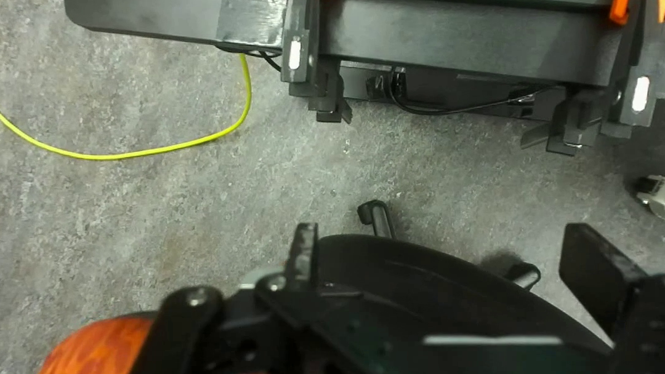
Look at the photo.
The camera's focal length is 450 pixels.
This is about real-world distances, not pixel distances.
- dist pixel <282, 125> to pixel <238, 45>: 29.8 inches.
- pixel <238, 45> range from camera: 13.0 inches.
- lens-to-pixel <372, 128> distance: 40.9 inches.
